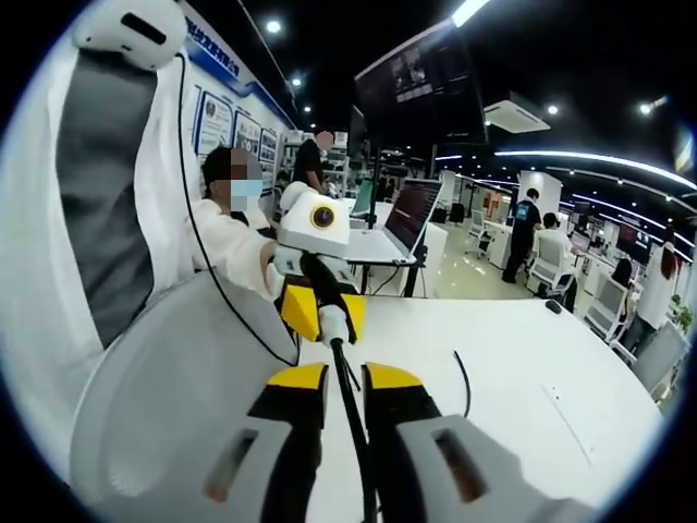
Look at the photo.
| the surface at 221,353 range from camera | 26 cm |
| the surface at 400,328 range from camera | 58 cm |
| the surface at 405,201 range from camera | 80 cm |
